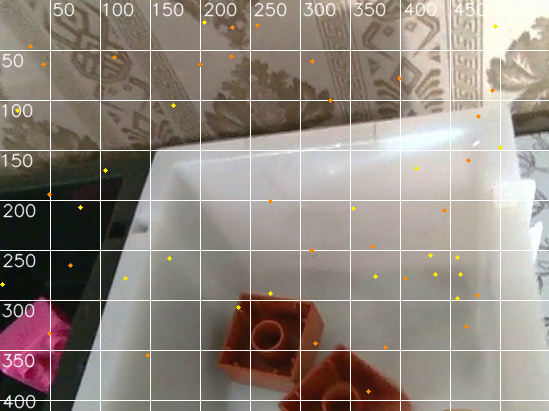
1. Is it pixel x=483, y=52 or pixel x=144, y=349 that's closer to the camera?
Pixel x=144, y=349
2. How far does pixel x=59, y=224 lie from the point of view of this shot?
22.4 cm
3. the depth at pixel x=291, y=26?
22.9 cm
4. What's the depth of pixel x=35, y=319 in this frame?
22.2 cm
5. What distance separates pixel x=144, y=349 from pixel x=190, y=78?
15.0 cm
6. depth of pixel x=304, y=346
18.5 cm
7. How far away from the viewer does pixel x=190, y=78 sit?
25.7 cm
